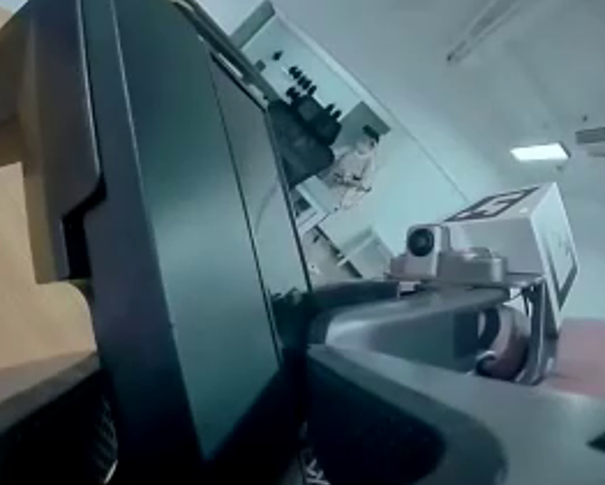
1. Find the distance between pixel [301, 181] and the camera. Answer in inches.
About 82.0 in from the camera.
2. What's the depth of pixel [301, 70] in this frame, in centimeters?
It's about 547.9 cm away.
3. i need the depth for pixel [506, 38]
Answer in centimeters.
It's about 341.5 cm away.
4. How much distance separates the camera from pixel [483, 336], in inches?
I'd say 6.4 in.
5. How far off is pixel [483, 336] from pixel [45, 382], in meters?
Best guess: 0.173 m.
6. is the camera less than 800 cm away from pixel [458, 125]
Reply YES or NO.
YES
